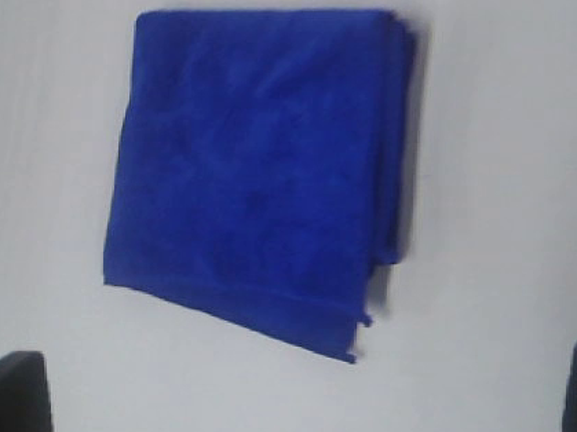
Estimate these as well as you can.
- Which way should I jog the tool to line it up with the blue cloth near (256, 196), left or right?
- Left.
- Robot, how far forward along the approach axis is the blue cloth from your fingertips? Report lengths in inches.
- Approx. 9.8 inches.
